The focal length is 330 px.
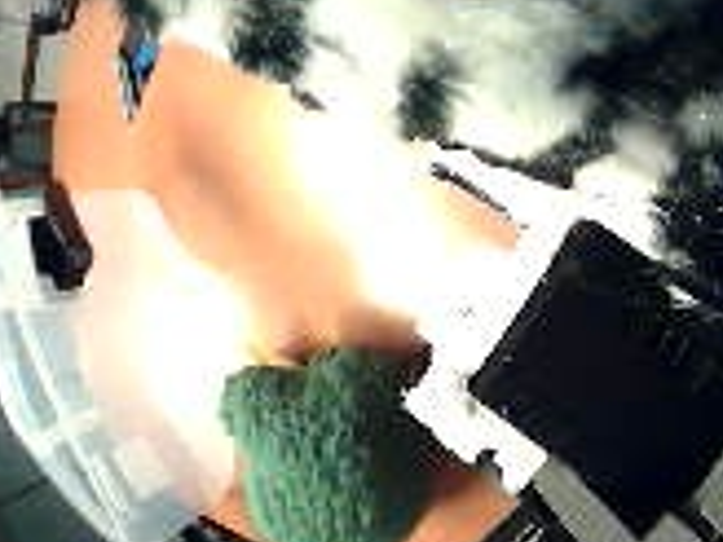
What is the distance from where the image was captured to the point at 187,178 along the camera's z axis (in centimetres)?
27.2

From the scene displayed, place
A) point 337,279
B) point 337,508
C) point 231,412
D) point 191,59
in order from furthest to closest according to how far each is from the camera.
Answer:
point 191,59, point 337,279, point 231,412, point 337,508

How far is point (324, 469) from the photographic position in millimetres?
116

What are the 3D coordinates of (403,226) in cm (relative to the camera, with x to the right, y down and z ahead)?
(2.0, -2.1, 15.5)

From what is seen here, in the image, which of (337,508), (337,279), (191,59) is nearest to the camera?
(337,508)

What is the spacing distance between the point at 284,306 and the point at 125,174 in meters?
0.345

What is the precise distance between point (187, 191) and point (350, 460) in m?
0.263

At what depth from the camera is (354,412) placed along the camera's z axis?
129 millimetres

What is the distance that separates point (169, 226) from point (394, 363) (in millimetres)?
276

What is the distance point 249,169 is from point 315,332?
11.8 centimetres

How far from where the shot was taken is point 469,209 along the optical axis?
0.135 m

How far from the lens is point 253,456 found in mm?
129

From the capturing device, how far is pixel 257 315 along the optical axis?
24.6 cm

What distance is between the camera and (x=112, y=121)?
15.59 inches

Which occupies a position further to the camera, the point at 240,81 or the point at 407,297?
the point at 240,81

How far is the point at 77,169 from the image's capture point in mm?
626

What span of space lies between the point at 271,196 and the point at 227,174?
54 mm

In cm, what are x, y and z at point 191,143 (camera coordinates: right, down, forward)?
(-14.5, -11.0, 25.8)

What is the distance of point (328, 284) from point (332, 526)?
126 millimetres

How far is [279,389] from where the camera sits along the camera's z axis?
0.468ft

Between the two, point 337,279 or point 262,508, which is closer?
point 262,508

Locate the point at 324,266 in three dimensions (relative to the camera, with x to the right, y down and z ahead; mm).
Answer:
(-22, -3, 192)

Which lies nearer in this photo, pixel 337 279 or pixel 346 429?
pixel 346 429
